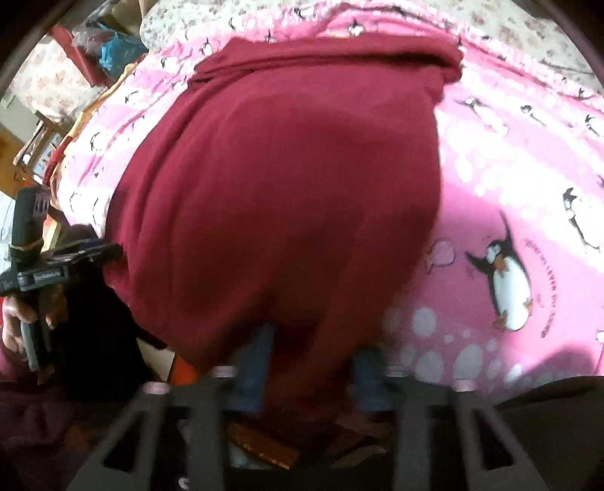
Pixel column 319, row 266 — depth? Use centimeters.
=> That's 11.4 centimeters.
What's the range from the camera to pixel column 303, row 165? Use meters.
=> Depth: 0.124 meters.
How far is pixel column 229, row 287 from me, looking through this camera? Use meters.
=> Approximately 0.128 meters.
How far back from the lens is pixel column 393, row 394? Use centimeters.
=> It's about 6.9 centimeters away.
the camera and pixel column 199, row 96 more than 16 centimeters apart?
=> yes
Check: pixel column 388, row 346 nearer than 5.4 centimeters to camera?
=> no
